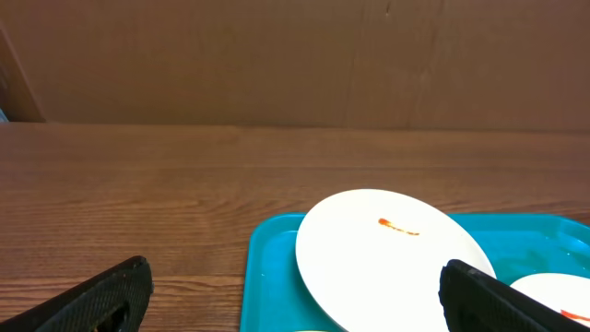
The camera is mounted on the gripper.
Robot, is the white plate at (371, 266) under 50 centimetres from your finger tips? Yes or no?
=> Yes.
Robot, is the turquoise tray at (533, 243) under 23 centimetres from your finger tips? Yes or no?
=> No.
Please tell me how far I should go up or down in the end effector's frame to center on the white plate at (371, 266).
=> Down by 15.1 centimetres.
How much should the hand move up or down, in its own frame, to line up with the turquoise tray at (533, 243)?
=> Down by 15.7 centimetres.
